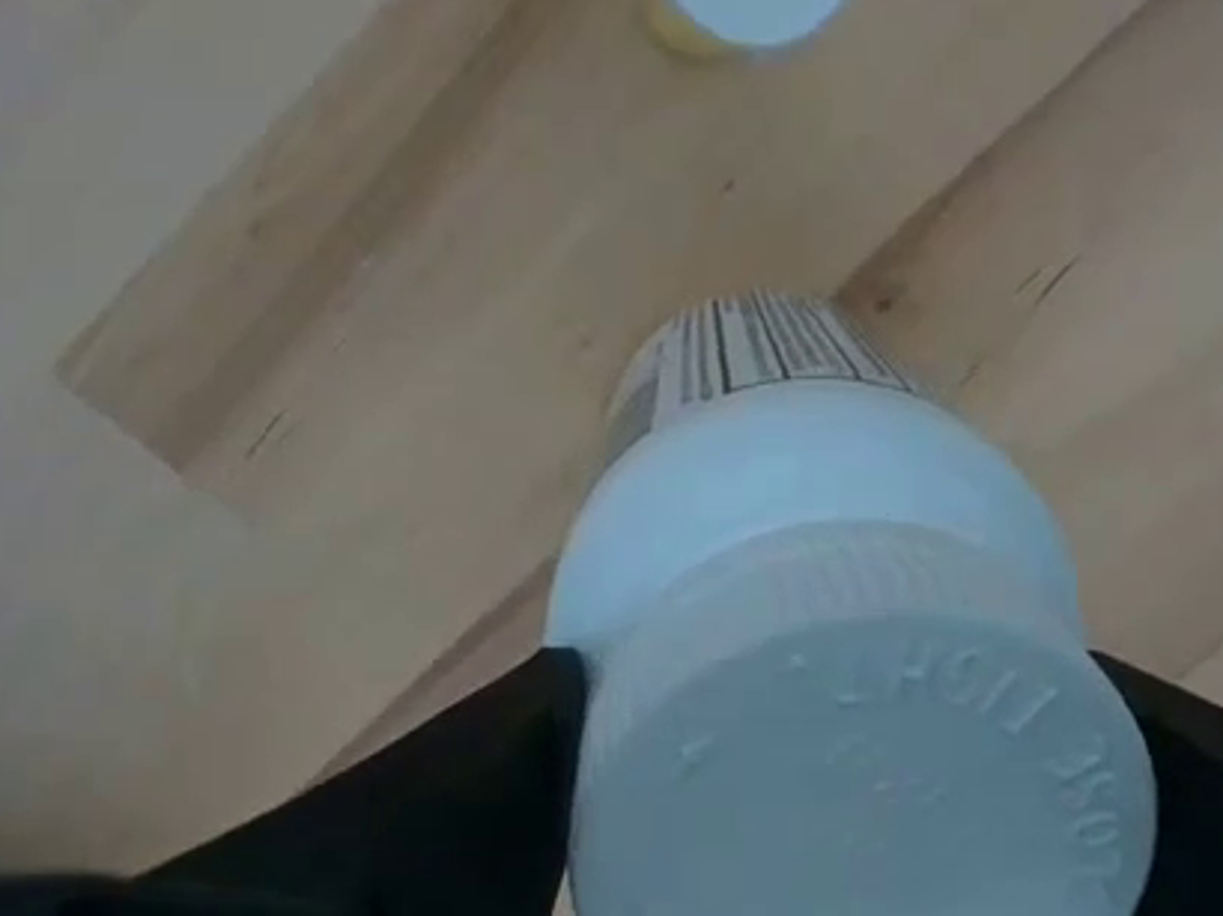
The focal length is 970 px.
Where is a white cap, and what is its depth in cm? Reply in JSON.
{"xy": [866, 827], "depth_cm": 8.0}
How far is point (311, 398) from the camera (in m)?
0.188
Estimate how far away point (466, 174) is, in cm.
17.7
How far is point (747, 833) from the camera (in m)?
0.079
